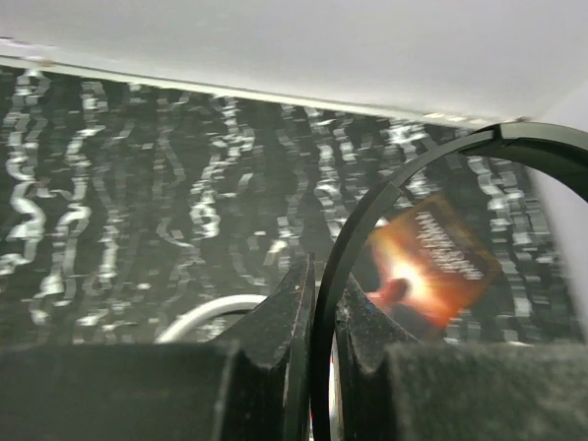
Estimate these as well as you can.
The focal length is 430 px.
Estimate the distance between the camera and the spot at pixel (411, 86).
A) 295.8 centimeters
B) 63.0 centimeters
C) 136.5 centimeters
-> B)
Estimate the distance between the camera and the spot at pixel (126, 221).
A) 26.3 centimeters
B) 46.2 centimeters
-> B)
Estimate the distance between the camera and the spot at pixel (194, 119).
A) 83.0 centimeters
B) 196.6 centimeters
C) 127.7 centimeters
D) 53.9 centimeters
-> D)
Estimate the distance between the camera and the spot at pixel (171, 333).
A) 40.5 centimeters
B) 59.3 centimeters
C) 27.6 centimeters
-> A)
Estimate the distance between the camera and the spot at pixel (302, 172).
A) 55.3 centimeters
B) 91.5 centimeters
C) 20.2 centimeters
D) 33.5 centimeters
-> A)
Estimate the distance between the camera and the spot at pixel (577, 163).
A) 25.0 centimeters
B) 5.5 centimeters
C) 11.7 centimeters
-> C)
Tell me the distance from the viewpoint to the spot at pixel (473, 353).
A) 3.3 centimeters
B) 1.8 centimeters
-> A)
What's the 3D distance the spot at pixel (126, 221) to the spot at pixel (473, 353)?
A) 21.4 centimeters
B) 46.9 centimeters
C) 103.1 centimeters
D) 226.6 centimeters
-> B)
